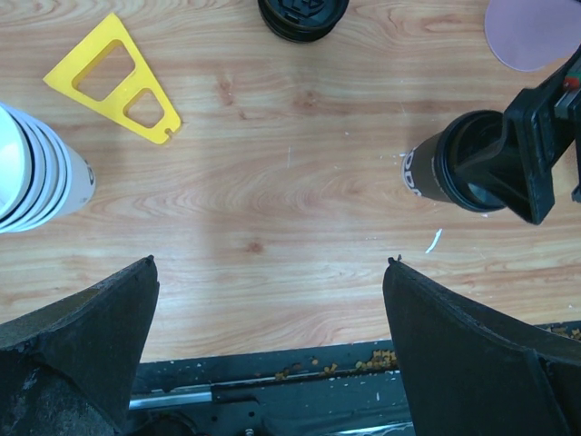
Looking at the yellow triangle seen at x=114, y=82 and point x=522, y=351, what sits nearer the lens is point x=522, y=351.
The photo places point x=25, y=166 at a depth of twenty-three centimetres.
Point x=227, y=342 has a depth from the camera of forty-two centimetres.
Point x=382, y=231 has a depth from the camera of forty-five centimetres.
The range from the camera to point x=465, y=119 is thirty-four centimetres.
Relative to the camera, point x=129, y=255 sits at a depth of forty centimetres.
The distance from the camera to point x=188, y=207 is forty-one centimetres.
